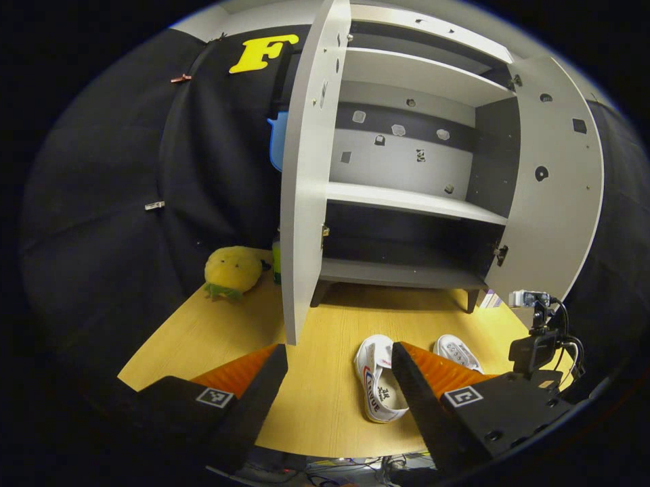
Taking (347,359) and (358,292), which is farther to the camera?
(358,292)

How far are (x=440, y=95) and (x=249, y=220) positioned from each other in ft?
2.964

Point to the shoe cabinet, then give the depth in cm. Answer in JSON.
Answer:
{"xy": [405, 203], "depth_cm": 40.9}

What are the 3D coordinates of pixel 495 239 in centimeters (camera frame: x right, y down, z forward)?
(43.8, -1.2, 42.9)

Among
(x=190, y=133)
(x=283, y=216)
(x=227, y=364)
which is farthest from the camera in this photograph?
(x=190, y=133)

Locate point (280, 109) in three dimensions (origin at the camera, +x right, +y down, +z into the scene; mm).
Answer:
(-174, -567, 649)

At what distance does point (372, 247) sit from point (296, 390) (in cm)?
48.5

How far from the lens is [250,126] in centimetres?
67.7

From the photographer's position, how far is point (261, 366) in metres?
0.112

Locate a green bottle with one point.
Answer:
(276, 260)

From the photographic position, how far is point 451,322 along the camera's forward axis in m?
0.475

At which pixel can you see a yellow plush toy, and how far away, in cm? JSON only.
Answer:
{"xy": [233, 270], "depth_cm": 52.4}

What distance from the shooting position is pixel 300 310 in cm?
27.4

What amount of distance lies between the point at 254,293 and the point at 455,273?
1.834ft

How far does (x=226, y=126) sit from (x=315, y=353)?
912 mm

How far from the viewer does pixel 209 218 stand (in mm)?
814

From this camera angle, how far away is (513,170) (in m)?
0.357

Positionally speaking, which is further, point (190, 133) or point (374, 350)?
point (190, 133)

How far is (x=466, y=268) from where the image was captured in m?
0.527

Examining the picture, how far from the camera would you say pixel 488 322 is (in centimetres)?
45.1
